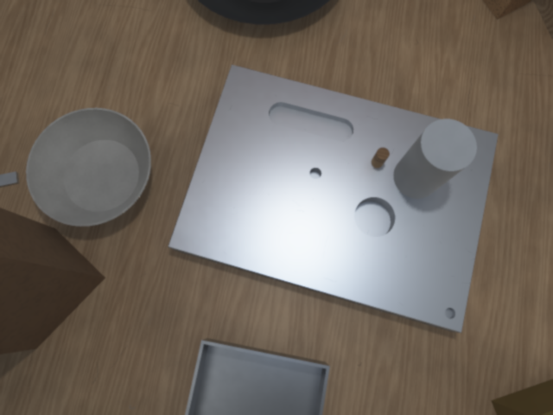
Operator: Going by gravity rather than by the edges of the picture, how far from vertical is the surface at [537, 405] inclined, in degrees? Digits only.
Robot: 0
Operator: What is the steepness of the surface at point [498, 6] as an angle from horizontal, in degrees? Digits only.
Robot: 90
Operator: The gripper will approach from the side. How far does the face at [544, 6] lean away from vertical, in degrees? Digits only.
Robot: 0
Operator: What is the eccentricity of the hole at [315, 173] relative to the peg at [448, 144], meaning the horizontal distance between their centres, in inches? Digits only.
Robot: 3
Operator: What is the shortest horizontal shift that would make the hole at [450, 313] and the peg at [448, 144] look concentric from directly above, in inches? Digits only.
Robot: 4
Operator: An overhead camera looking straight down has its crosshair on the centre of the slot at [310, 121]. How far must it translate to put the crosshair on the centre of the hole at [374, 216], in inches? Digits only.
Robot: 3
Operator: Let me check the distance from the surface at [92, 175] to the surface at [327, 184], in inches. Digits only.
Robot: 7
